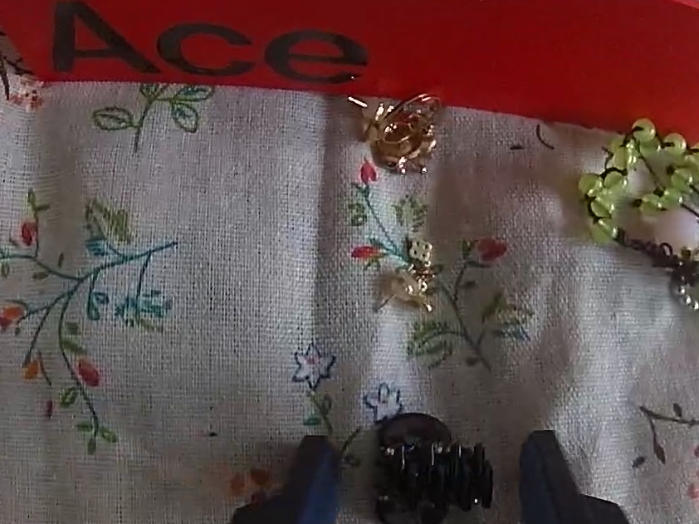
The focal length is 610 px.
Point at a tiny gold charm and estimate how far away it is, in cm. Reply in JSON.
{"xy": [399, 130], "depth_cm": 13.9}
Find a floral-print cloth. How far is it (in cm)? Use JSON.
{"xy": [62, 321], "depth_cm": 11.0}
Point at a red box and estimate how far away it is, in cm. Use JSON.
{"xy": [482, 33], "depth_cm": 10.9}
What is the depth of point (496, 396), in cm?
13.2
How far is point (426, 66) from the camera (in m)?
0.123
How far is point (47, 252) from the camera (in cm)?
11.1
